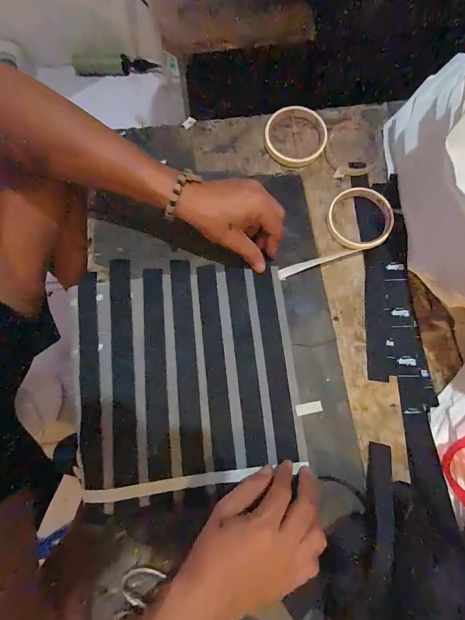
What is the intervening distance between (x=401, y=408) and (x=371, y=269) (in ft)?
0.59

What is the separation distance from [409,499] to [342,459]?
7.8 centimetres

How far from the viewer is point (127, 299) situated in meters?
0.37

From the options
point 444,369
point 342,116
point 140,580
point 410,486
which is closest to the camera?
point 140,580

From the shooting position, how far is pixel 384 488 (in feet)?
1.06

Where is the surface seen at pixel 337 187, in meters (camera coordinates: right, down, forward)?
(0.151, -0.177, 0.416)

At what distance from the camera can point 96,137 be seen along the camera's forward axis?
0.30 metres

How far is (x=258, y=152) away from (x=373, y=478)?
44.8 centimetres

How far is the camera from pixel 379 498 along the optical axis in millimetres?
319

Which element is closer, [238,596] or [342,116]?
[238,596]

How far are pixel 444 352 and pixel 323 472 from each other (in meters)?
0.21

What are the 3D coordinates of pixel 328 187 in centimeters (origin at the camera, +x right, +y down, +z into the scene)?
(13.9, -17.8, 41.9)

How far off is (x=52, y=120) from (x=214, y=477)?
1.332 ft

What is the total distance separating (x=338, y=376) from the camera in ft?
1.18

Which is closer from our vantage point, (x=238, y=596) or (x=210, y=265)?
(x=238, y=596)

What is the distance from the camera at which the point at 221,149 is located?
1.402 feet

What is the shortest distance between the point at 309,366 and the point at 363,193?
251 millimetres

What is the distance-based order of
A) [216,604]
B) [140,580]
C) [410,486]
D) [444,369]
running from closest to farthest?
[216,604], [140,580], [410,486], [444,369]

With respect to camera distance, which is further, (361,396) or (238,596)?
(361,396)

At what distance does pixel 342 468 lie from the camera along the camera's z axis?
329 mm

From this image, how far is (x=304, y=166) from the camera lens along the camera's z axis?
1.361ft

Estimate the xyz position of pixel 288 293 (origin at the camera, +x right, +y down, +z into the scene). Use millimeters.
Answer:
(74, -21, 381)

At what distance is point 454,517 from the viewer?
305mm
